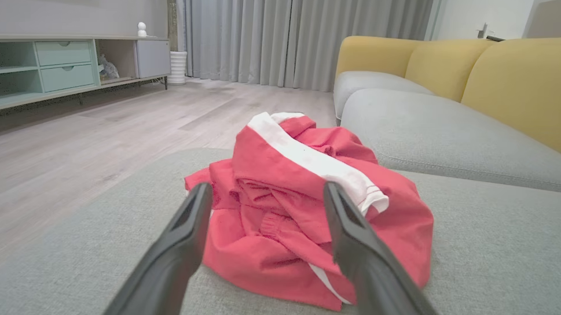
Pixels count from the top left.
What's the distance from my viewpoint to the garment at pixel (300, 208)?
23cm

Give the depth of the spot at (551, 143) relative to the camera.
89cm

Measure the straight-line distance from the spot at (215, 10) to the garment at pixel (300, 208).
385cm

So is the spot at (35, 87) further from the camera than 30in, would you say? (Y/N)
Y

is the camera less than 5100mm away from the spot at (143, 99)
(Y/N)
Y

